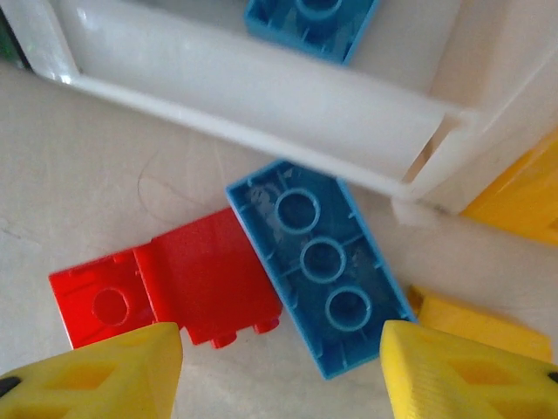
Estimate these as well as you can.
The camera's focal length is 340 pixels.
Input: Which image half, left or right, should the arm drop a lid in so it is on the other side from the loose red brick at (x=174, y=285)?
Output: right
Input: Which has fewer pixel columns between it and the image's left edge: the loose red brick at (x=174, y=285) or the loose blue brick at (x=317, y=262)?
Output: the loose red brick
